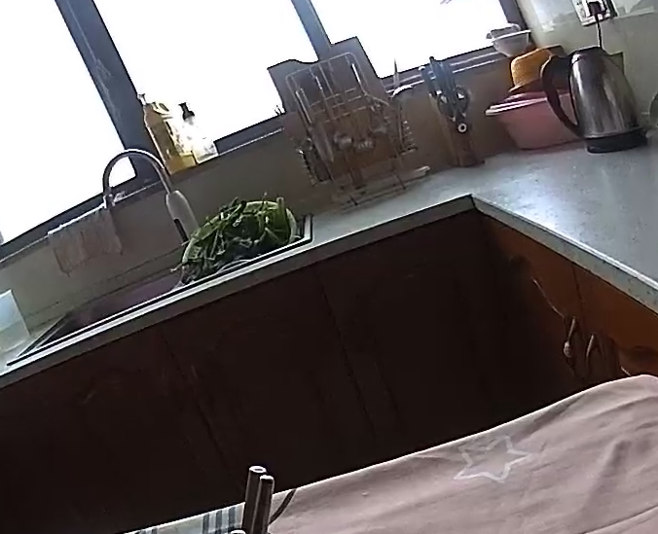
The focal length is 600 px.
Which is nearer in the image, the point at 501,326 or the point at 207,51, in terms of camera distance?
the point at 501,326

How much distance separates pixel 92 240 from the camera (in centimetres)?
172.8

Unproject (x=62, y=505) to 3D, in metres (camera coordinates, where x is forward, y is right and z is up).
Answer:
(1.327, -0.673, -0.594)

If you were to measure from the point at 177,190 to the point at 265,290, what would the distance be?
594 millimetres

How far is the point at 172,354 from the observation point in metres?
1.25

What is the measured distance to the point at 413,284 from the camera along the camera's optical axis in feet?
4.04

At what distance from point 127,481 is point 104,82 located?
128.5 cm

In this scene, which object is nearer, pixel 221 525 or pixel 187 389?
pixel 221 525

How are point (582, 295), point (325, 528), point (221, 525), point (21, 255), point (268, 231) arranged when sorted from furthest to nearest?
point (21, 255)
point (268, 231)
point (582, 295)
point (221, 525)
point (325, 528)

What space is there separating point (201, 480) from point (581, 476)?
112.5cm

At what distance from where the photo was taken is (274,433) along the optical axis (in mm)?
1306

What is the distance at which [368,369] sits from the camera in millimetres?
1275

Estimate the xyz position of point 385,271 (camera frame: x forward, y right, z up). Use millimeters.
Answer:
(1224, 116, -8)

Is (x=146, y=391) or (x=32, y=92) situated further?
(x=32, y=92)

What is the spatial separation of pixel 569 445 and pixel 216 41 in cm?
174.8

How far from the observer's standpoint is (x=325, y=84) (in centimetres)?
153.0

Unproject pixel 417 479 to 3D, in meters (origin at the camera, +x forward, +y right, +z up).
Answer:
(0.446, 0.073, -0.162)

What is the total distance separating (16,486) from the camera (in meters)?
1.31

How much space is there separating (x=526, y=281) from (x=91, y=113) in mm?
1513

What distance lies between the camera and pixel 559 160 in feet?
4.09

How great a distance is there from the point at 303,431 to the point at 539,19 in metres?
1.43

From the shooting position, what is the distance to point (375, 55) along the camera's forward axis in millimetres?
1818

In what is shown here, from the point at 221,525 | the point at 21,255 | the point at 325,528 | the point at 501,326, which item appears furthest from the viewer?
the point at 21,255
